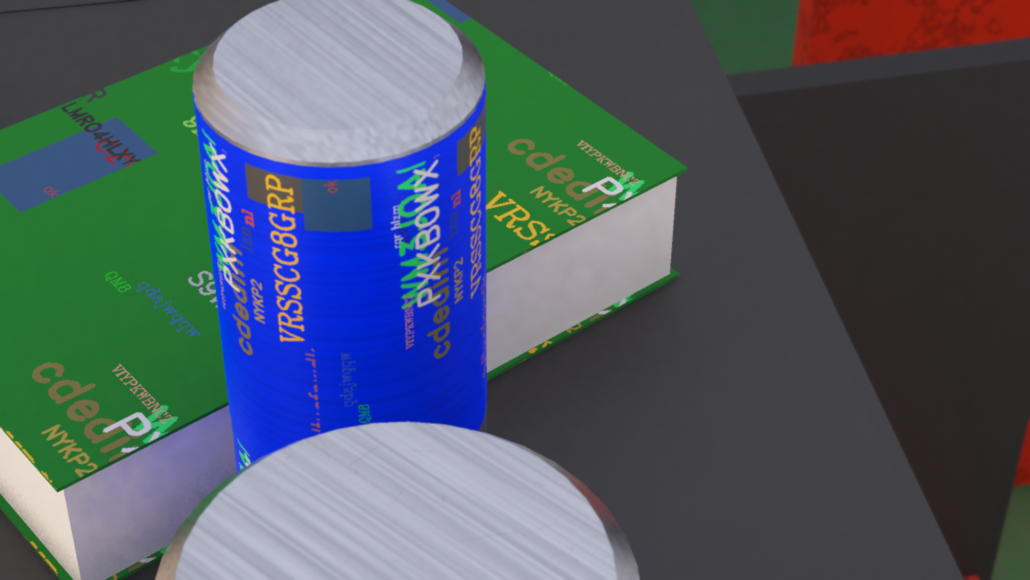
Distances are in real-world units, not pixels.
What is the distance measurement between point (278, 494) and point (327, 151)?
0.064 m

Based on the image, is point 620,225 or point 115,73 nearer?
point 620,225

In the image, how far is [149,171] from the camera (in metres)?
0.501

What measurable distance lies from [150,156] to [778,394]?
0.167 metres

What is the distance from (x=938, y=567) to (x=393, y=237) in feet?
0.536

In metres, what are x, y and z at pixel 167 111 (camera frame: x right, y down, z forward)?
(-0.090, -0.046, 0.520)

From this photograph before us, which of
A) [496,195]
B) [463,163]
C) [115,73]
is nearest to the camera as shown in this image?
[463,163]

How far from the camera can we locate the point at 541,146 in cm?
51.0

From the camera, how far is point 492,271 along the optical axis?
477 mm

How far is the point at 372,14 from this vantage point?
14.76 inches

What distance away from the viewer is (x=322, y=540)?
30.7 cm

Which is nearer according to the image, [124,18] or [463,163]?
[463,163]

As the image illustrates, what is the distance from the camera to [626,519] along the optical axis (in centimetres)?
46.1

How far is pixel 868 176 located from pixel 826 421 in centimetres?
63.7

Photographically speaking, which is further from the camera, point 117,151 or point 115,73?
point 115,73

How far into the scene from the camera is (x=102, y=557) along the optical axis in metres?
0.440

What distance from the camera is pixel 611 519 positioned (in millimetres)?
315

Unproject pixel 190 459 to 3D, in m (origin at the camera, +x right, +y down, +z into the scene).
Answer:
(-0.071, 0.037, 0.442)

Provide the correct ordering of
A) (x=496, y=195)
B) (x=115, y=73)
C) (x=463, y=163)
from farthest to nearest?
(x=115, y=73) > (x=496, y=195) > (x=463, y=163)

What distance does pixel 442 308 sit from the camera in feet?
1.240

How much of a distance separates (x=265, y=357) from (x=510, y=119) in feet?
0.509

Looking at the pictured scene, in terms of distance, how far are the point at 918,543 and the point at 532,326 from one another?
108 mm

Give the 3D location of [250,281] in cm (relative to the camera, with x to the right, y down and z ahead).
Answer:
(-4.9, -0.2, 37.1)
